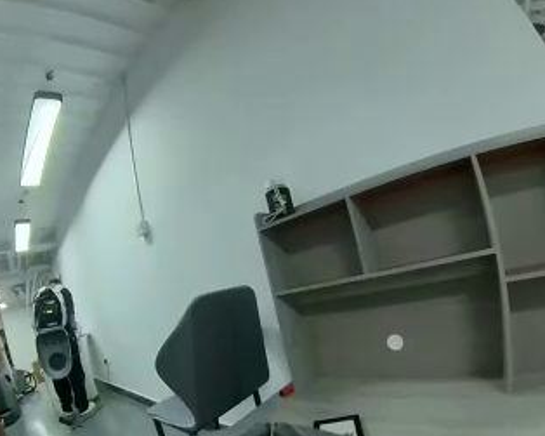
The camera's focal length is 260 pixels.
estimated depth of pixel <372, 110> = 789 mm.
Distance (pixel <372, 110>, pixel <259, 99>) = 466 mm.
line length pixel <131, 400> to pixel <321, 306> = 2382 mm.
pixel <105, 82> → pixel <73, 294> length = 2694 mm.
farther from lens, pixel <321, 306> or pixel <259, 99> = Pixel <259, 99>.
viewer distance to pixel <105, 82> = 1997 mm.
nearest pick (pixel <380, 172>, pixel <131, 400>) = Pixel <380, 172>.
